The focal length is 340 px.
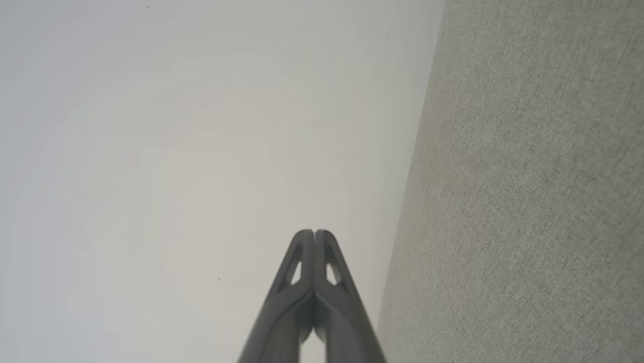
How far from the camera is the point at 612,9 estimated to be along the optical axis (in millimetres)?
136

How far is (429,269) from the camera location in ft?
1.082

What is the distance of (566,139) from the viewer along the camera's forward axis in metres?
0.162

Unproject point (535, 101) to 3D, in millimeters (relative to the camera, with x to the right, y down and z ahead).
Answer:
(114, -42, 183)

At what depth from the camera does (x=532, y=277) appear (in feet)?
0.606

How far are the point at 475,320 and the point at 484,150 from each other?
0.392 feet

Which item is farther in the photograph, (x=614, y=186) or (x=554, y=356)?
(x=554, y=356)

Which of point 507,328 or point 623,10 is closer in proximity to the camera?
point 623,10

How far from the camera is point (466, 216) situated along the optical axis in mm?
256

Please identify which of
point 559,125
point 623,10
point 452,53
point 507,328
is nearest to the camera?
point 623,10

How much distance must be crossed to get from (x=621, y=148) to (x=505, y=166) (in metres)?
0.076

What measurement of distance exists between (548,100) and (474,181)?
0.278 ft

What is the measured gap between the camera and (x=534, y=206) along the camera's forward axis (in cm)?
18.3

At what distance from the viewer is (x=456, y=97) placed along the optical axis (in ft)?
0.928

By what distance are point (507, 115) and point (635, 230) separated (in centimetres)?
9.9

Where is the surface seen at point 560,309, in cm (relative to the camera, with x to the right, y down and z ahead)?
(11.4, 6.2, 16.5)

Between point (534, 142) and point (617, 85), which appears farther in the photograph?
point (534, 142)

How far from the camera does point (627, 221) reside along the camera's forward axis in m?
0.132

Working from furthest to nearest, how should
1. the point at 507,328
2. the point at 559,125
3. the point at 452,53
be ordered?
the point at 452,53
the point at 507,328
the point at 559,125

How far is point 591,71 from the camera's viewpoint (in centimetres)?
14.7

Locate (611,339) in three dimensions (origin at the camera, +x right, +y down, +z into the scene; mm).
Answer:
(118, 64, 139)

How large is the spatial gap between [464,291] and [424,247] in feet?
0.290

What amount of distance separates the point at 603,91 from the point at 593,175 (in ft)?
0.116
